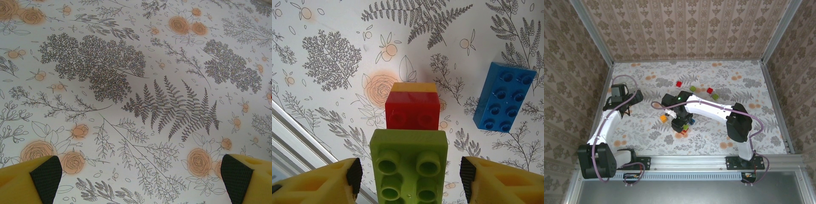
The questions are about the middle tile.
Query: I want to know how far the yellow-orange brick at (413, 87) is from the camera. Answer in inches. Reply in plain English.
Result: Depth: 4.7 inches.
Query: I want to know how far the red brick at (412, 111) is from the camera. Answer in inches. Reply in plain English.
Result: Depth: 3.8 inches.
Query: I want to know how far the green brick at (408, 163) is from the camera. Answer in inches. Reply in plain English.
Result: Depth: 3.0 inches.
Query: Do the fingers need to come up or go down in the wrist cam's view to aim at the green brick at (408, 163)? Reply in plain English.
Result: Up, as the camera sees it.
Query: how much sideways and how much vertical for the gripper to target the red brick at (412, 111)
Answer in inches. Reply in plain English.
Result: 0.0 inches right and 1.0 inches up should do it.
